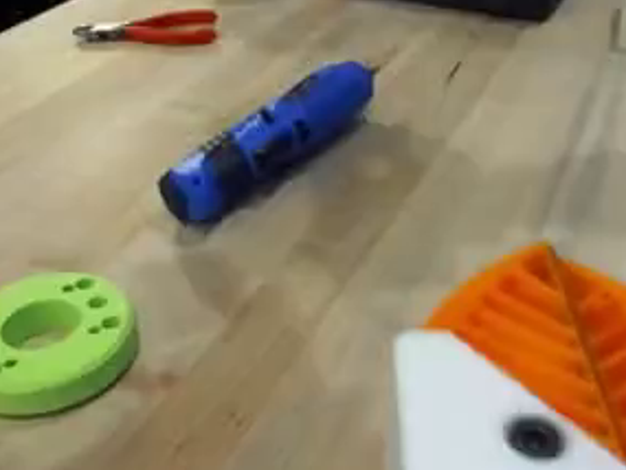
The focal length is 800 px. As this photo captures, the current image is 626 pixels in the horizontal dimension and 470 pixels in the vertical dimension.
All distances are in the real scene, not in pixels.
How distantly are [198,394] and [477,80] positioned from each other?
0.400 metres

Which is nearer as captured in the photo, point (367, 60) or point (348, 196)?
point (348, 196)

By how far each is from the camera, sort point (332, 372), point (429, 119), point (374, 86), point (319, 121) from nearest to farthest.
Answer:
point (332, 372), point (319, 121), point (429, 119), point (374, 86)

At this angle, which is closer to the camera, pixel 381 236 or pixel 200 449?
pixel 200 449

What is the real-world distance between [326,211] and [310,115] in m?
0.073

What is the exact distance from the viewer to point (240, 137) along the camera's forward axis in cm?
51.9

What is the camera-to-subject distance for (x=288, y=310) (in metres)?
0.437

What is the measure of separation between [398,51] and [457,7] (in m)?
0.121

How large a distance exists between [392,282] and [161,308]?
0.129 metres

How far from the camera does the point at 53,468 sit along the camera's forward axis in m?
0.357

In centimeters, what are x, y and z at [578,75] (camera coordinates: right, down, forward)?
(22.8, -13.6, 67.4)

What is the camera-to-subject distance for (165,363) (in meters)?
0.407

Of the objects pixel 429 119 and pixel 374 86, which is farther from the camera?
pixel 374 86

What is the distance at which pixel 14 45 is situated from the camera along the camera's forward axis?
0.754 metres

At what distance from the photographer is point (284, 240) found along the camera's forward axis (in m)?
0.491

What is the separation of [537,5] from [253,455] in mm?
569

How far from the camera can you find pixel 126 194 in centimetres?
53.8

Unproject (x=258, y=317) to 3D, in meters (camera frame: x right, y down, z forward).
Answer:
(-0.029, 0.045, 0.435)

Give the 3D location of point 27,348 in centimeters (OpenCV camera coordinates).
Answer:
(-14.4, 5.7, 41.3)

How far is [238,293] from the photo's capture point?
45.1 centimetres

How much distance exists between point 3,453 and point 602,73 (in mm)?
551

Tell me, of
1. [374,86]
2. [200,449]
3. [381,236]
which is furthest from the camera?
[374,86]

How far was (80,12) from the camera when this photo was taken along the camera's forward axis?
0.821m
